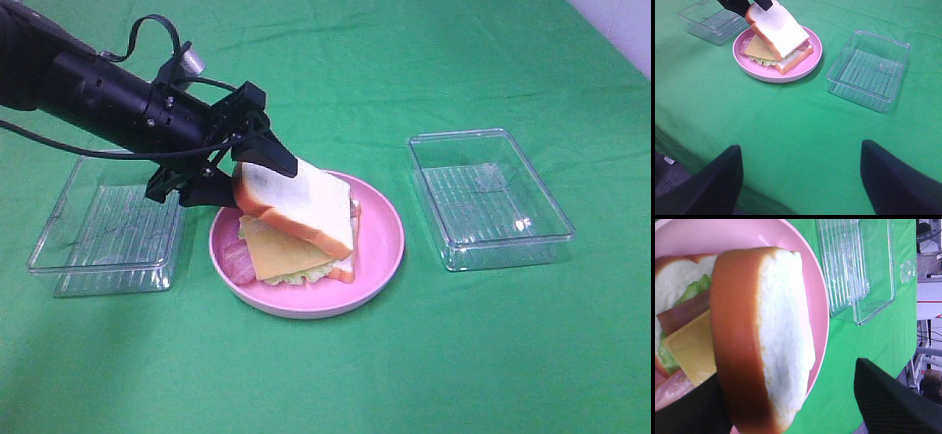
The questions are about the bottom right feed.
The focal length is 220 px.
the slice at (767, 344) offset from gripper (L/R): 11mm left.
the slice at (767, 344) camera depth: 79mm.
